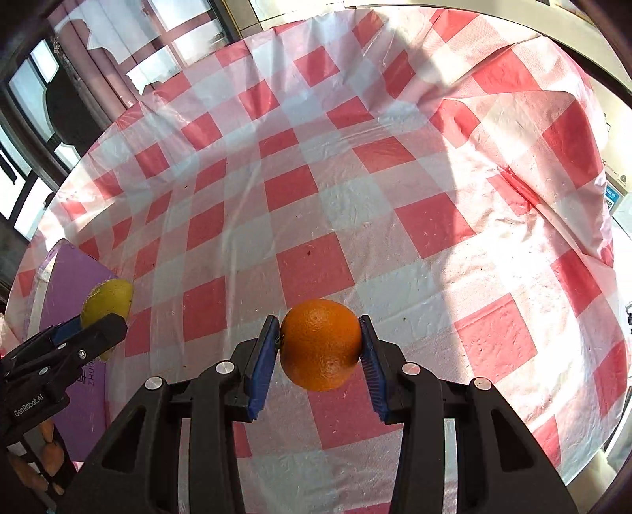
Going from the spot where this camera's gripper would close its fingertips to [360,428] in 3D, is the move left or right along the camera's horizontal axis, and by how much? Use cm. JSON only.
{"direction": "right", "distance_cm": 2.7}

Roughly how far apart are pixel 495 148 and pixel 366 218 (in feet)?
0.542

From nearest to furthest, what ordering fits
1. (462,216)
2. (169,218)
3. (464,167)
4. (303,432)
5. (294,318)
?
(294,318) → (303,432) → (462,216) → (464,167) → (169,218)

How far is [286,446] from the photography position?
0.137m

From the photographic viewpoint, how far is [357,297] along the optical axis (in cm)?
18.0

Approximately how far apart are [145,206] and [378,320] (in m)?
0.440

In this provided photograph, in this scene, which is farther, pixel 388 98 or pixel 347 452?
pixel 388 98

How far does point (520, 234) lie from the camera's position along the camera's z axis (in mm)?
160

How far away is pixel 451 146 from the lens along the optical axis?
230 millimetres

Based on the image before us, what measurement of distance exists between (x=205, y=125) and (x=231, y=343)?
351 mm

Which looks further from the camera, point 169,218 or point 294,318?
point 169,218

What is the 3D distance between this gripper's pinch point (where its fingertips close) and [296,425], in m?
0.081

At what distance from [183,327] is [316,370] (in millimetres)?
176

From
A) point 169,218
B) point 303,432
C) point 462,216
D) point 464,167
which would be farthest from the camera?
point 169,218

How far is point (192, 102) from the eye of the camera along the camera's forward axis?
0.294 metres

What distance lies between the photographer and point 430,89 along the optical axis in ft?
0.670

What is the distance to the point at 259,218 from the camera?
24.9cm

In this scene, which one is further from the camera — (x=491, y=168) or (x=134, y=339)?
(x=134, y=339)

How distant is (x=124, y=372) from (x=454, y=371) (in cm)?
33.9

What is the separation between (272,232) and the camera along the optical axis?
23.4cm

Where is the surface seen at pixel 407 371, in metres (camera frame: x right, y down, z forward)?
(0.032, 0.038, 0.075)

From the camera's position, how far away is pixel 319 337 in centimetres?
9.7

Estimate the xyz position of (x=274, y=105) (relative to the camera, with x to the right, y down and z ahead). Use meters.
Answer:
(-0.069, -0.256, 0.333)

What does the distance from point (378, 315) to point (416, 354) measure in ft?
0.131

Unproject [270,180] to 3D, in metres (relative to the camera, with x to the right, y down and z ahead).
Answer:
(-0.056, -0.099, 0.278)

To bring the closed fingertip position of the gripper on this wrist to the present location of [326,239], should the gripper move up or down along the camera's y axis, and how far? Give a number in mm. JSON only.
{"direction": "up", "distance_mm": 57}

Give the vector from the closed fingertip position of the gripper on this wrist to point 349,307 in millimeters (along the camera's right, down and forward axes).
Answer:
(23, -4, 48)
